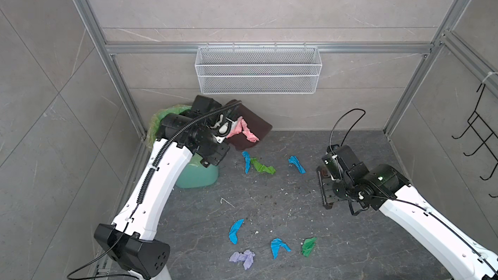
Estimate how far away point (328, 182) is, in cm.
67.6
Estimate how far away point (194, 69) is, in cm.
87.1
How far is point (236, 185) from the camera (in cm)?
104.4
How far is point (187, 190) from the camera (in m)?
1.023
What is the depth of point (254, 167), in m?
1.088
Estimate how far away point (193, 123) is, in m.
0.485
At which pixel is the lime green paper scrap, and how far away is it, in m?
(268, 169), 1.069 m
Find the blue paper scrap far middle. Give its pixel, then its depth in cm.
(293, 159), 110.7 cm
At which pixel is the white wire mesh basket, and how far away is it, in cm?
(219, 70), 91.3 cm
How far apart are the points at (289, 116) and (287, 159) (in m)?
0.225
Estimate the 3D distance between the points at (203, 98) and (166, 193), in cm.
22.2
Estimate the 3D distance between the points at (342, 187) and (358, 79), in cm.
64.2
